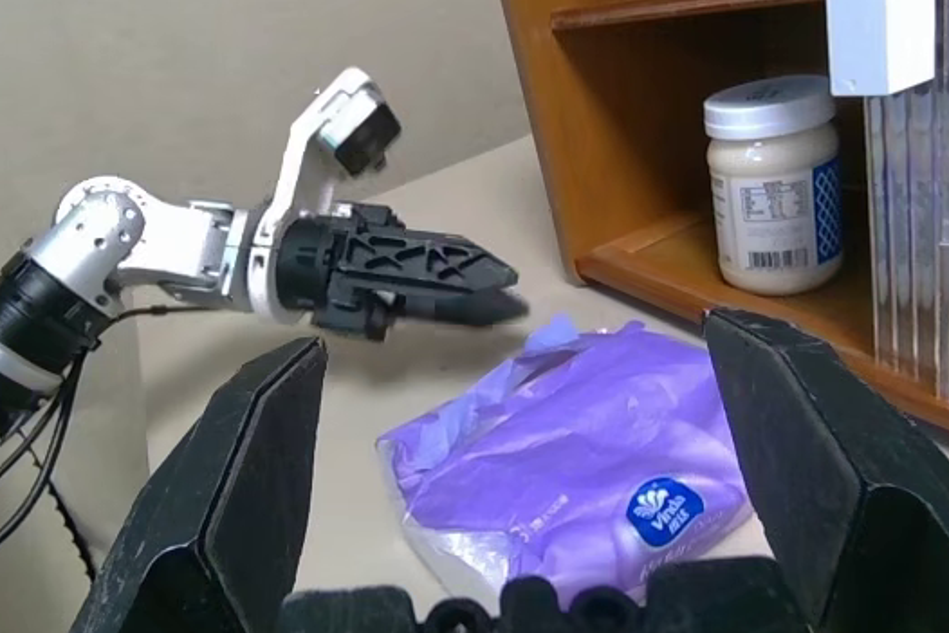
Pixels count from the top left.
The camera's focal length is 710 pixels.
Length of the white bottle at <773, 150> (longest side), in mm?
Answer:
104
